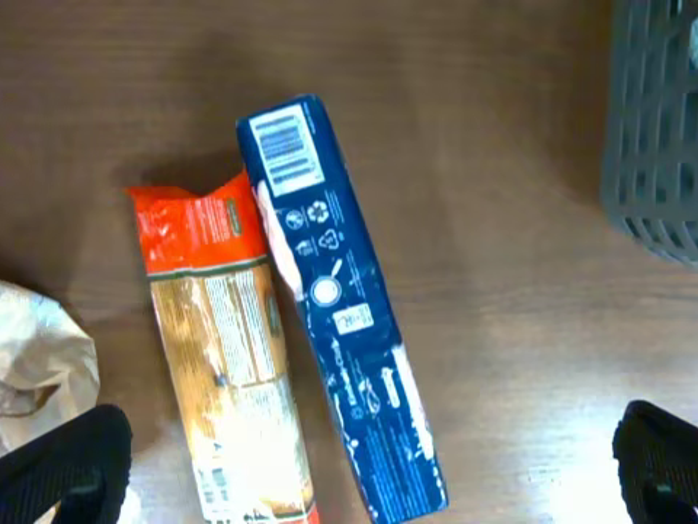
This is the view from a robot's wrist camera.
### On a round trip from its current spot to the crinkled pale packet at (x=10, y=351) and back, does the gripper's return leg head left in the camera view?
No.

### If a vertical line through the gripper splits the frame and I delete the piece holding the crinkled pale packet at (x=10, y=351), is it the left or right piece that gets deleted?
Left.

